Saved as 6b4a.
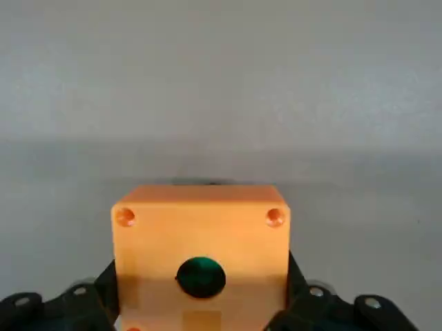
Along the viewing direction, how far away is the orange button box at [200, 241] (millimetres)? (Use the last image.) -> 119 mm
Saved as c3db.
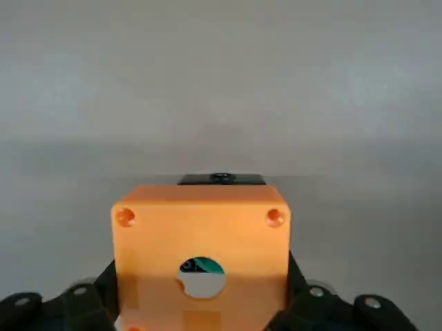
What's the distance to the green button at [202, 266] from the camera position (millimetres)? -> 152 mm
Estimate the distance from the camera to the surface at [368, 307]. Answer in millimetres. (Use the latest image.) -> 90 mm
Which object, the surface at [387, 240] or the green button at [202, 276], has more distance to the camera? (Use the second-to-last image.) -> the surface at [387, 240]
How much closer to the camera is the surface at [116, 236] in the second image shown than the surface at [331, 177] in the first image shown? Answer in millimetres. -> 90 mm
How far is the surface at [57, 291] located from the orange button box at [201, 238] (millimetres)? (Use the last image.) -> 226 mm
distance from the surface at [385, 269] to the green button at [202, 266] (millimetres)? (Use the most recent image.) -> 197 mm
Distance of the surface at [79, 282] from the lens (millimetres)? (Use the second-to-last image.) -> 103 mm
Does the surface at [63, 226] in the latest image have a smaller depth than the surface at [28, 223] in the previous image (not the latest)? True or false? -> false
